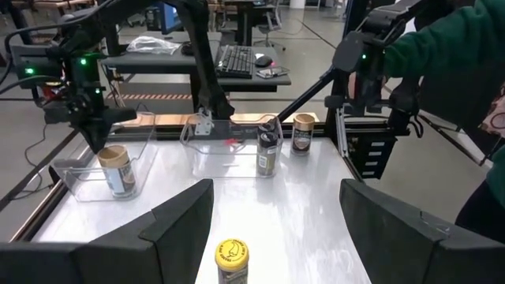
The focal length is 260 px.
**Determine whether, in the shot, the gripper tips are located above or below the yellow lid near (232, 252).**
above

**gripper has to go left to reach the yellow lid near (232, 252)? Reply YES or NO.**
YES

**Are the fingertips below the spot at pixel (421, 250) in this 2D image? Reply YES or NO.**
NO

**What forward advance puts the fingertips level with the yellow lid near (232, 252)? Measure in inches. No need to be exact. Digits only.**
8

